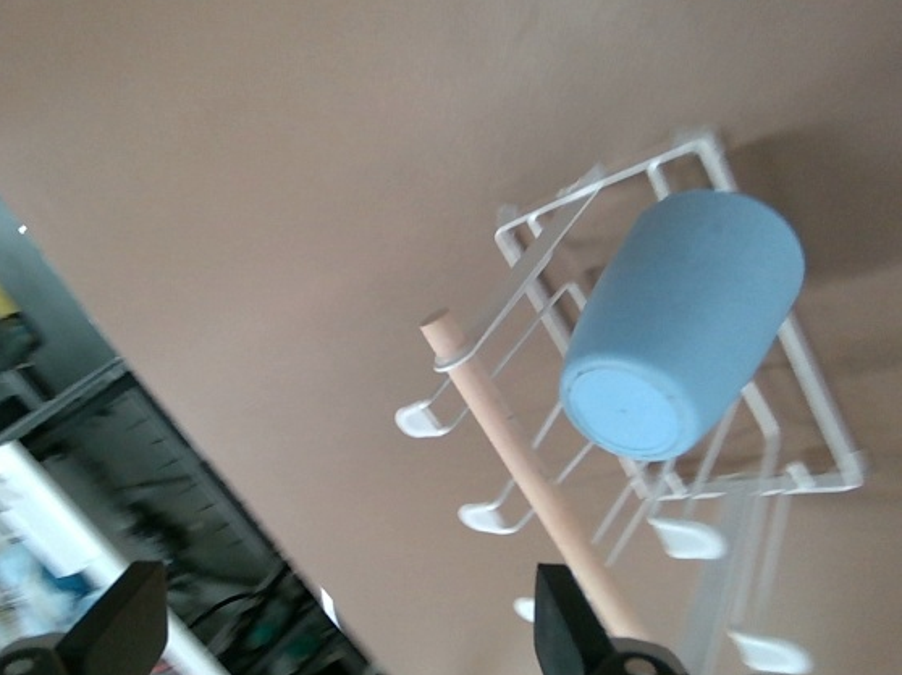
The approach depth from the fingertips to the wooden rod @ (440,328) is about 83 millimeters.
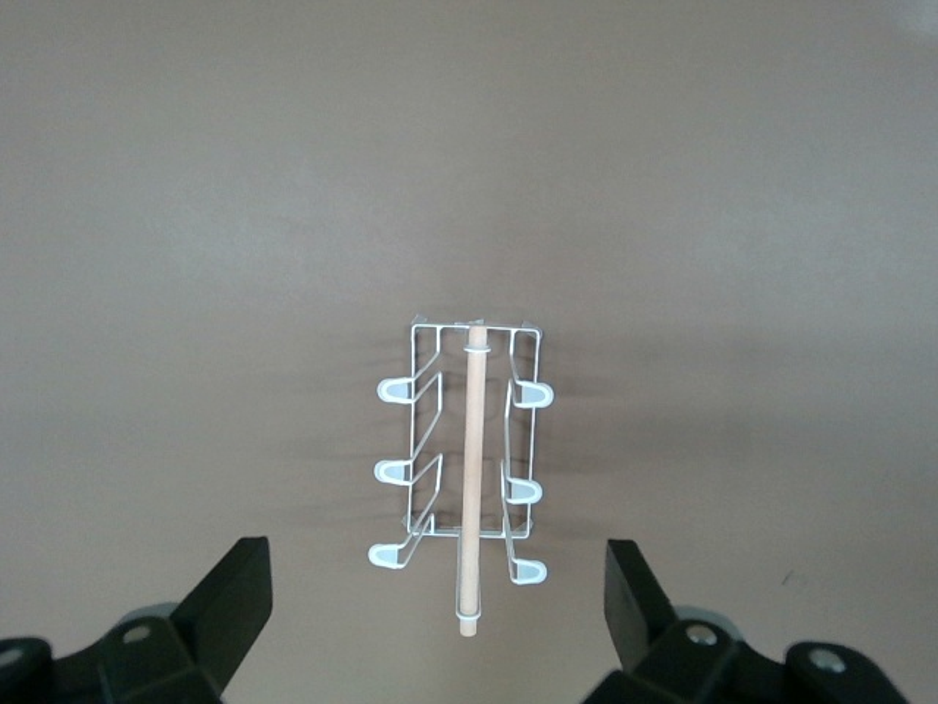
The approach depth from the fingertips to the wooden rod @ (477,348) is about 261 millimeters.
